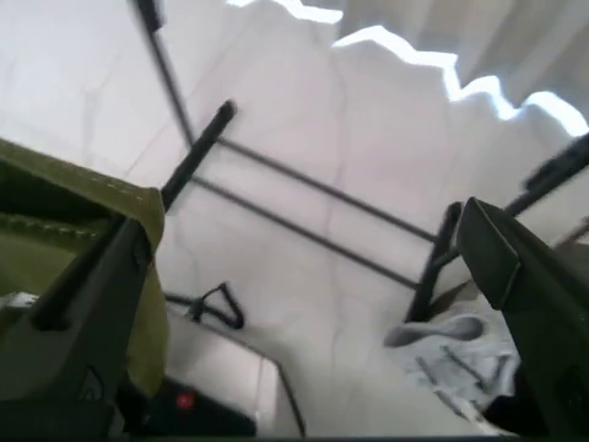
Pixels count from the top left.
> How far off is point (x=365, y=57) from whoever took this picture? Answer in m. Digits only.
1.278
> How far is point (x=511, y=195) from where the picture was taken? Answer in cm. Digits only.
112.3
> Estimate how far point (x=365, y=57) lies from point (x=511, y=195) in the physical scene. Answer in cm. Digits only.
61.4
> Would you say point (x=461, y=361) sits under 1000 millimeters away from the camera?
Yes
